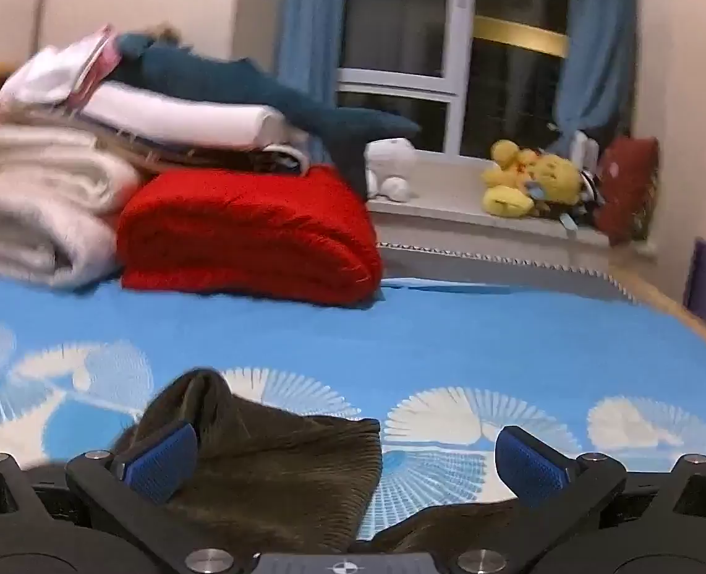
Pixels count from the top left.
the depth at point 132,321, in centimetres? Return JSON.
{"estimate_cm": 58}
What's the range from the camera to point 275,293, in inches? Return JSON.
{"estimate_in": 27}
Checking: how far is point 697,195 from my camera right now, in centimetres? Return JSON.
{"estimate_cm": 117}
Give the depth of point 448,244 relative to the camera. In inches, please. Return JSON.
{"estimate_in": 45}
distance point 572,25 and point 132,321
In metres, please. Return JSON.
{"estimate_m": 2.20}
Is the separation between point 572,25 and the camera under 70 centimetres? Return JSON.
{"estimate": false}
